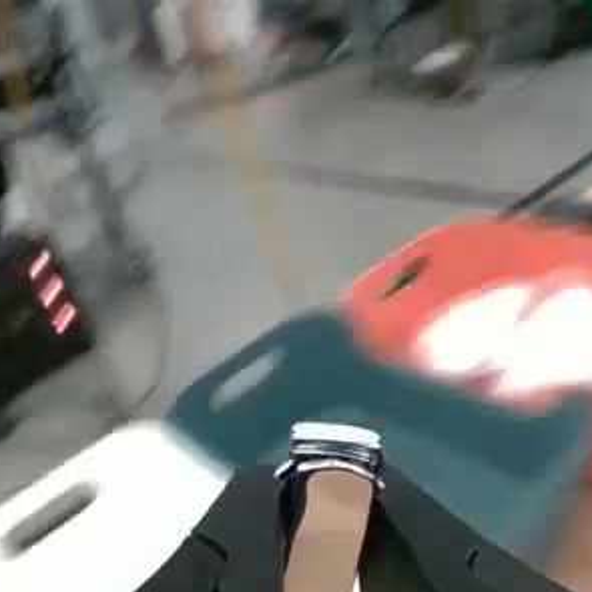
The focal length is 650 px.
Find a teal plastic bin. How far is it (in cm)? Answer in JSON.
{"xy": [494, 458], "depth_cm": 35.7}
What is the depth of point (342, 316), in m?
0.41
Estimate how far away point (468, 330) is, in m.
0.42
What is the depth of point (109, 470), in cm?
35.6
